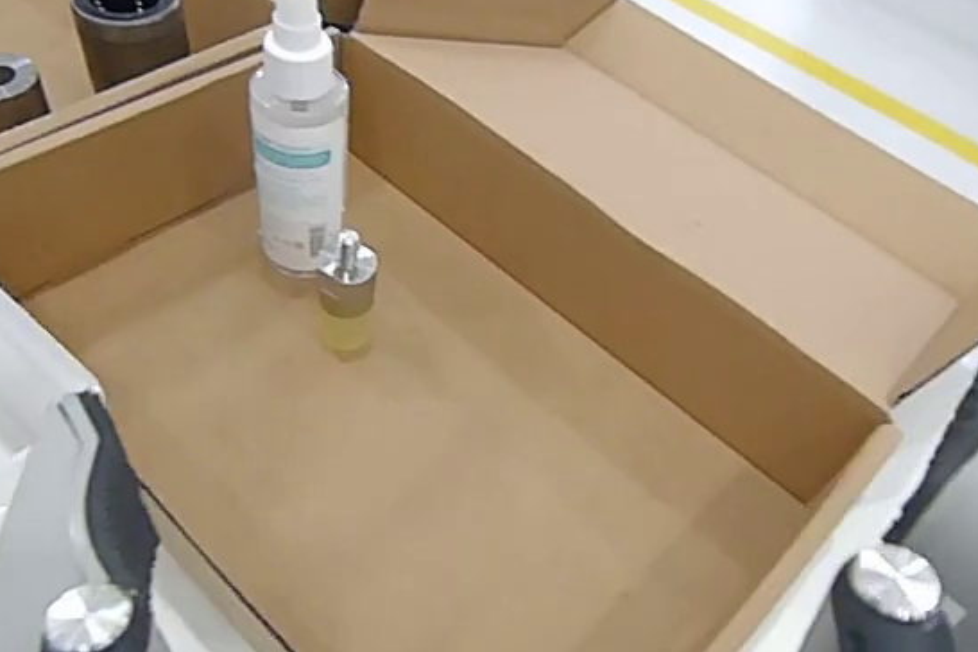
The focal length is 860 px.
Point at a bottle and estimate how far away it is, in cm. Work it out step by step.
Pixel: (300, 138)
Edges: (249, 123), (348, 123)
Apparent size = 348 - 249 = 99 px
Real size ~ 4.0 cm
Distance from the camera = focal length * real size / apparent size = 860 * 4.0 / 99 = 34.7 cm
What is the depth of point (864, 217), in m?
0.520
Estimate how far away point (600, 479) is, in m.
0.371
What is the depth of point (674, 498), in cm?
37.0
